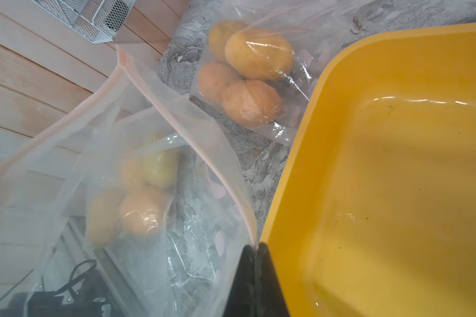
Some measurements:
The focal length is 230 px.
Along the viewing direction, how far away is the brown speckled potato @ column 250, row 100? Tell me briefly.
It's about 295 millimetres away.
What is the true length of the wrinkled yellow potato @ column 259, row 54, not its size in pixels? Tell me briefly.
About 92 millimetres.
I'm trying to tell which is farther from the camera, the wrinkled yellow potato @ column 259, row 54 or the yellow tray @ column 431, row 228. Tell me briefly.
Farther: the wrinkled yellow potato
